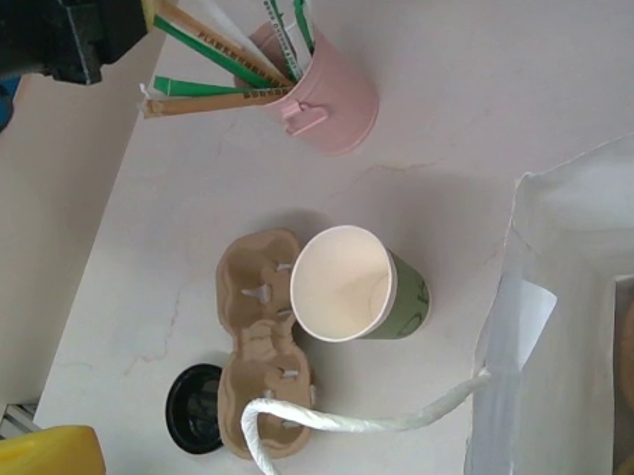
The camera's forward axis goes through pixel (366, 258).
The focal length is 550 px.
<question>I need the 3D location of the paper cup in the camera's coordinate frame (x right, y down, z forward). What is it in mm?</question>
<answer>-15, 28, 484</answer>
